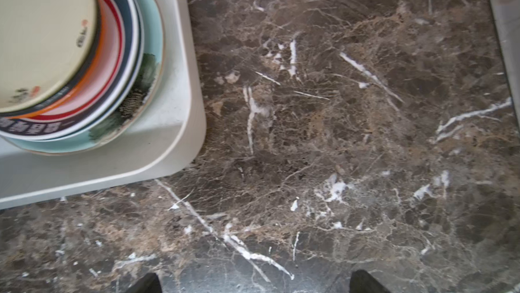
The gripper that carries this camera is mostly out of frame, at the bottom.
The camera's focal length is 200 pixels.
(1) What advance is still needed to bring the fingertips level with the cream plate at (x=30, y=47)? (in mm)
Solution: 146 millimeters from the fingertips.
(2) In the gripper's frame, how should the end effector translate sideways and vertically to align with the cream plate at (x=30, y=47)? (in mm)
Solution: Go 201 millimeters to the left and 100 millimeters up.
